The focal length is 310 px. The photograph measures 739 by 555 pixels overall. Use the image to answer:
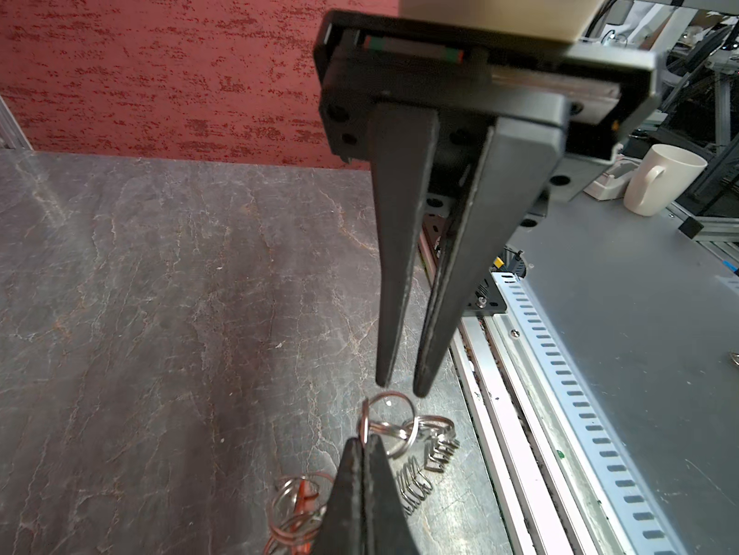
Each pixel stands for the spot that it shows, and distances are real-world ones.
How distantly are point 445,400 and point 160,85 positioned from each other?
663 millimetres

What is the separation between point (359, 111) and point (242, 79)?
0.577 meters

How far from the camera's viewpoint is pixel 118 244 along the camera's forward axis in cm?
39.8

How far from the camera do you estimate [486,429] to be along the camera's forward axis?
293mm

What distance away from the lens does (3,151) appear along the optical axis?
512mm

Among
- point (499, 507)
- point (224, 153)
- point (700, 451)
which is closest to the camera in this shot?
point (499, 507)

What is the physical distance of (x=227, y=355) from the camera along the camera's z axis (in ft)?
1.021

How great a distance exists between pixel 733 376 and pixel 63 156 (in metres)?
1.003

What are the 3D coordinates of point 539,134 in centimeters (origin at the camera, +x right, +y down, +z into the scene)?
(4.5, -3.6, 8.4)

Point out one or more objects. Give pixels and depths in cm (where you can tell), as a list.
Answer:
- red key [303, 496]
- white mug [658, 186]: 56.0 cm
- chain [427, 461]

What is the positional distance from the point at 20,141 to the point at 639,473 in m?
1.017

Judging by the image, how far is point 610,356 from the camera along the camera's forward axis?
0.366 m

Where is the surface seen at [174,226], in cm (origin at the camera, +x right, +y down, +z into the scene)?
(-27.7, -6.7, 43.6)

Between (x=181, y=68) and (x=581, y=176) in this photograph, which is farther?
(x=181, y=68)

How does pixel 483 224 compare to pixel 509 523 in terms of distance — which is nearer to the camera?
pixel 483 224

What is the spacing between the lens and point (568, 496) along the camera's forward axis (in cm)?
26.2

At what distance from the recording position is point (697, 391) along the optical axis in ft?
1.140

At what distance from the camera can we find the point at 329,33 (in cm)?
9.7
